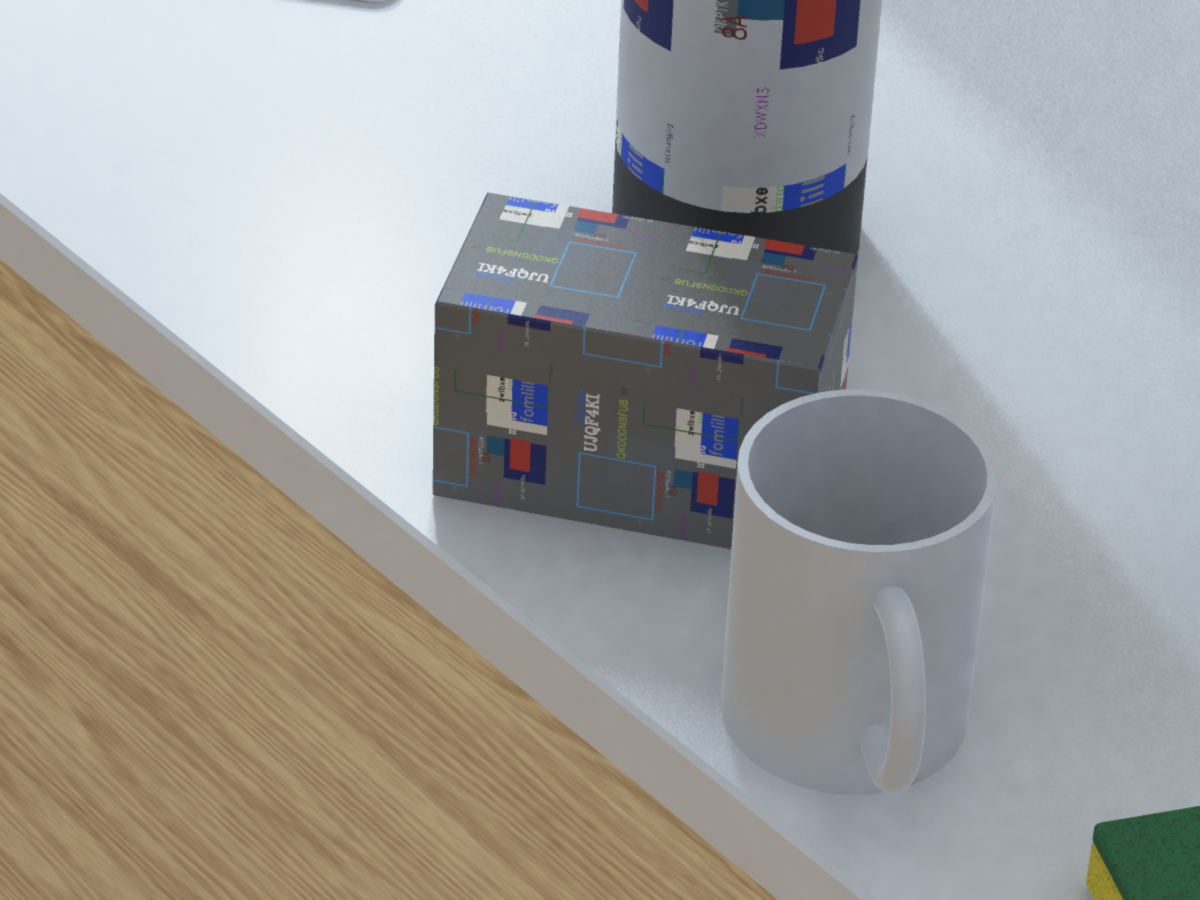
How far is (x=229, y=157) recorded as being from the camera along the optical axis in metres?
1.449

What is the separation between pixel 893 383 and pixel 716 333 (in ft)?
0.424

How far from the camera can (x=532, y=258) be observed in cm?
127.3

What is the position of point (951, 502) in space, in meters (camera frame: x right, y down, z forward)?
(0.105, 0.016, 1.203)

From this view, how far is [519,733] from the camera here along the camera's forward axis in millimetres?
2241

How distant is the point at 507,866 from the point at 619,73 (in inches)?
33.89

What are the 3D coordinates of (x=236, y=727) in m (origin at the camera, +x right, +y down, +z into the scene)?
(-0.202, 0.154, 2.237)

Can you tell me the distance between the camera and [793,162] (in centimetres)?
135.4

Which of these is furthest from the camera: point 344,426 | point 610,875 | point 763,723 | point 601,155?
point 610,875

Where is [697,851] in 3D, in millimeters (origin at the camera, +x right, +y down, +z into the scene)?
(53, 217, 2173)

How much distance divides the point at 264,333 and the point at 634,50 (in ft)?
0.518

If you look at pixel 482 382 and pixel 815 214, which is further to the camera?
pixel 815 214

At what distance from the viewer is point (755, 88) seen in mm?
1332

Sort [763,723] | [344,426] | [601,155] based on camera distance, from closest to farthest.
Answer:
1. [763,723]
2. [344,426]
3. [601,155]

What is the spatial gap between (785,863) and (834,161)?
0.281 m

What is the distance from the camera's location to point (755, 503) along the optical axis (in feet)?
3.790

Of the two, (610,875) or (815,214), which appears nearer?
(815,214)

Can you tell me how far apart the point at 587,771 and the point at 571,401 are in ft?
3.196

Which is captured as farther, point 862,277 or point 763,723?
point 862,277

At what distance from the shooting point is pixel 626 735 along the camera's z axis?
123.3 centimetres

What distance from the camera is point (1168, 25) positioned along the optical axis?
1.541 metres

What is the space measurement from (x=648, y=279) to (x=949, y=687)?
17.1 cm

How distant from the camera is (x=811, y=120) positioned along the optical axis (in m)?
1.346
